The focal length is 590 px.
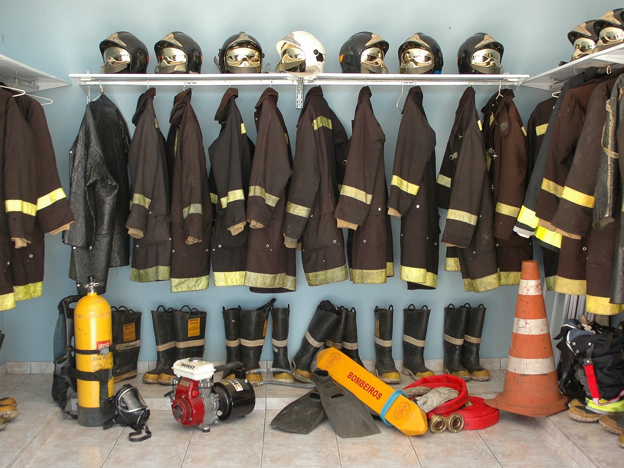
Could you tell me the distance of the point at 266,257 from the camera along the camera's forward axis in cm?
377

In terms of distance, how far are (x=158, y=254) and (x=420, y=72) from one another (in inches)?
82.0

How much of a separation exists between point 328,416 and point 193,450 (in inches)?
30.1

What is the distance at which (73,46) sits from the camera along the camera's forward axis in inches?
161

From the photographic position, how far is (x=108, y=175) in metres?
3.71

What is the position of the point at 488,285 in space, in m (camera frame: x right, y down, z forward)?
(1.13, 0.33, 3.75)

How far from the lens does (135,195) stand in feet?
12.1

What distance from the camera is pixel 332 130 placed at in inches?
156

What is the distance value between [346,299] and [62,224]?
1972mm

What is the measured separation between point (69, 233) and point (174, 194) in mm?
665

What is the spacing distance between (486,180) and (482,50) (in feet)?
2.85

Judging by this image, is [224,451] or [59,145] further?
[59,145]

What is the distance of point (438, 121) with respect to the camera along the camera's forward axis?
4.21m

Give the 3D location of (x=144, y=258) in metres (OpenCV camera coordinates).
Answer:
(-1.09, 0.16, 3.86)

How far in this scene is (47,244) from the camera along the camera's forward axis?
4159 millimetres

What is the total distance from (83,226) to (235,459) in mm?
1683

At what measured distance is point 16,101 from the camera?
3446 mm

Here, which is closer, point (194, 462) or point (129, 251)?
point (194, 462)

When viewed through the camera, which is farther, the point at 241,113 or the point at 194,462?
the point at 241,113

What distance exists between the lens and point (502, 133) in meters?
3.75

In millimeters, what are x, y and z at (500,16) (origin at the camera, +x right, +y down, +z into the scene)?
(1352, -1561, 4180)
